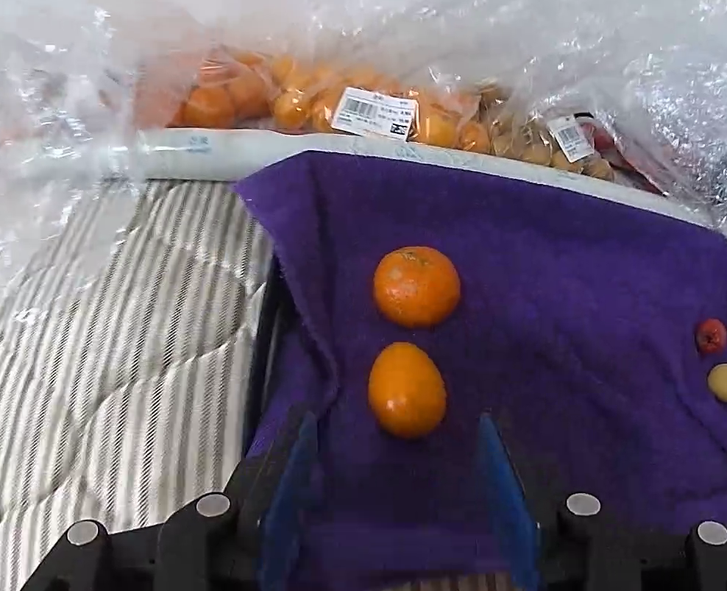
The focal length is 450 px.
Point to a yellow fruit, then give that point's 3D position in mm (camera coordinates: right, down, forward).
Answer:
(724, 382), at (214, 51, 203)

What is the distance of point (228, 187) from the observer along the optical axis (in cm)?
28.3

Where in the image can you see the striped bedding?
(36,382)

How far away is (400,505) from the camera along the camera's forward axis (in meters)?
0.167

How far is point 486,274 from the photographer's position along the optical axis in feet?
0.815

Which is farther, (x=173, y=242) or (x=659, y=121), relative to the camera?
(x=659, y=121)

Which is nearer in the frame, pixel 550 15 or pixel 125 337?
pixel 125 337

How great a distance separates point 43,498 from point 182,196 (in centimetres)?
19.8

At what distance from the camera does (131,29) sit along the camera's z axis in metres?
0.214

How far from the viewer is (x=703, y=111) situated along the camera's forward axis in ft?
0.893

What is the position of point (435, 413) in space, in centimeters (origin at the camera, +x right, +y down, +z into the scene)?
(2.9, 4.7, 17.7)

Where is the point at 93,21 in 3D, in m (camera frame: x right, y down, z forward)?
(-0.137, -0.135, 0.165)

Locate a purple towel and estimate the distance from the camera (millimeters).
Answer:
[550, 263], 262 millimeters

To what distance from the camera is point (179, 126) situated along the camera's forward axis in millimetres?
277

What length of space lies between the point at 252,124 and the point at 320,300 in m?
0.183

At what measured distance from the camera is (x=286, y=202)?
22.3cm

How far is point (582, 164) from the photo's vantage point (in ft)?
1.027

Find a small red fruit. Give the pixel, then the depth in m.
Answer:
(710,337), 0.226 m

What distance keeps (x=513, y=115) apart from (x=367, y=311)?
20.8cm

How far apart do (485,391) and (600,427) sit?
0.063 meters

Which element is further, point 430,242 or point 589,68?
point 589,68
